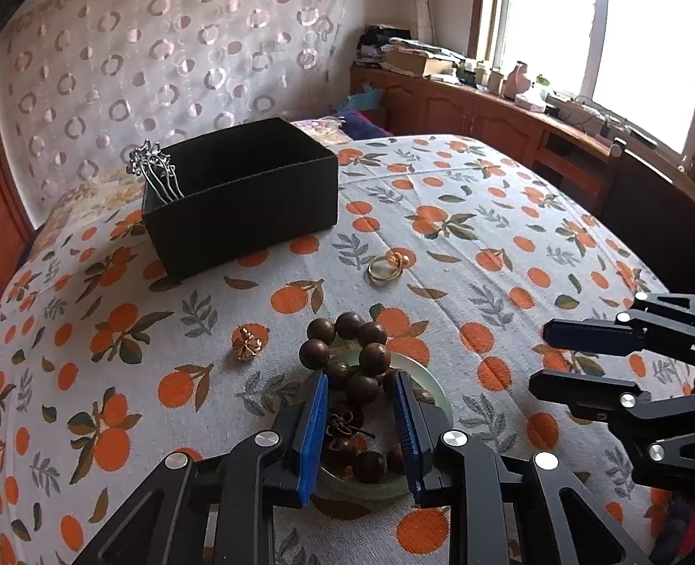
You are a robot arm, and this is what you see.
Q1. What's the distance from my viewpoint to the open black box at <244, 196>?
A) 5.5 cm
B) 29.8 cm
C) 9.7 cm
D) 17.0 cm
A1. D

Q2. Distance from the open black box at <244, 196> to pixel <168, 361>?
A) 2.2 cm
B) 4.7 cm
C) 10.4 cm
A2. C

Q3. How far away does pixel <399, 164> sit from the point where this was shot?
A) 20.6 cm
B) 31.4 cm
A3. B

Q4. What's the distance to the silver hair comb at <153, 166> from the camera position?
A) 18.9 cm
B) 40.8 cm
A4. A

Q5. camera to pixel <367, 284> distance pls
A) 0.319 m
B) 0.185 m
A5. B

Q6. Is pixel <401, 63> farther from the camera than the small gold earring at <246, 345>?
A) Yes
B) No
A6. A

